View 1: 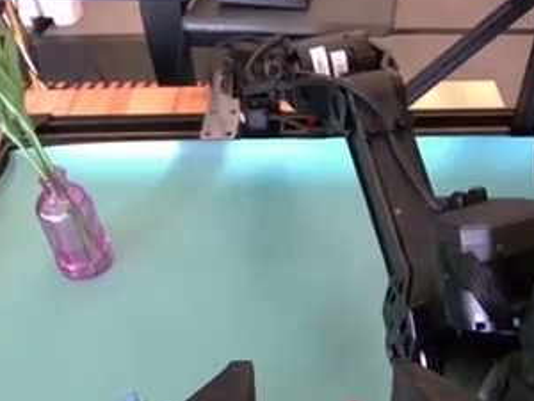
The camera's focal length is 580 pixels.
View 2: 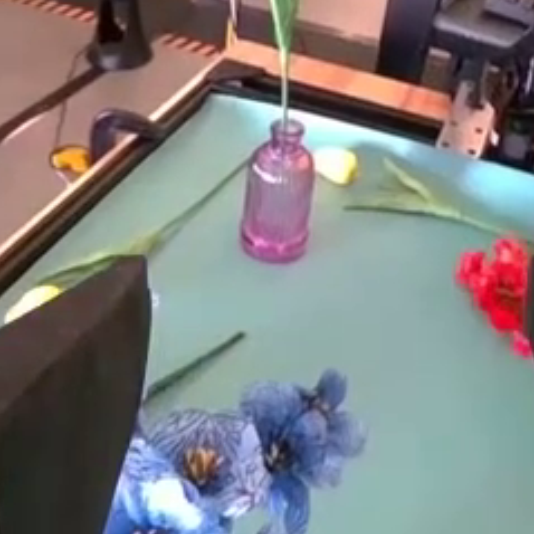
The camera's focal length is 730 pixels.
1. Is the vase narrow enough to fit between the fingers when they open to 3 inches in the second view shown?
Yep.
